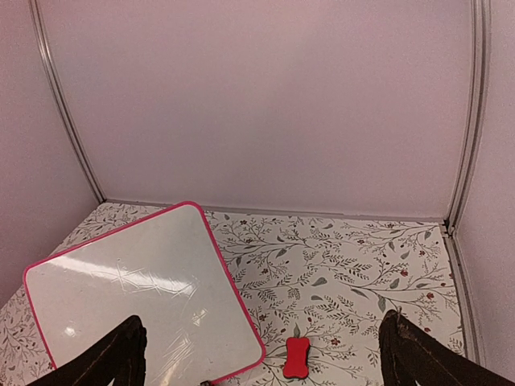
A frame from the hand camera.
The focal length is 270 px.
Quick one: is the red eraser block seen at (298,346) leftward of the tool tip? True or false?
False

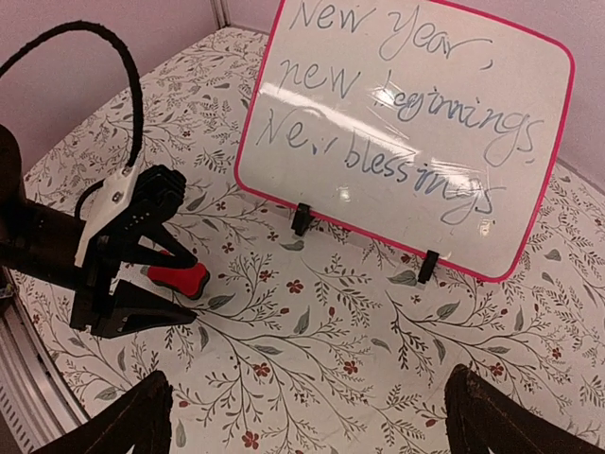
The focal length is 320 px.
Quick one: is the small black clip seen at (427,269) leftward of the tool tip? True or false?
False

